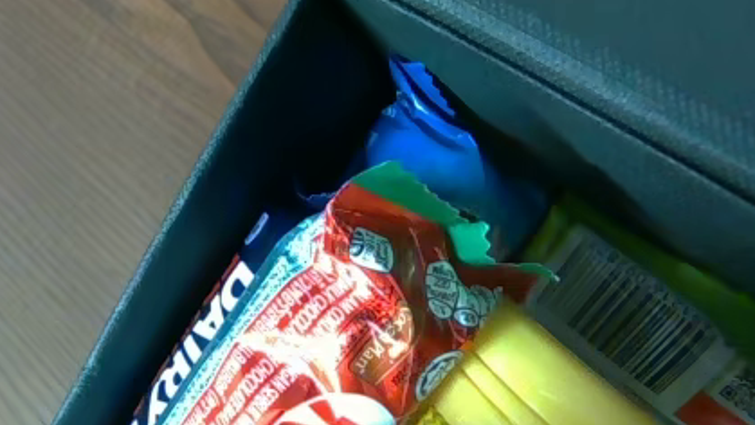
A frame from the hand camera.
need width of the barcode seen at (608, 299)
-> 1.8cm.
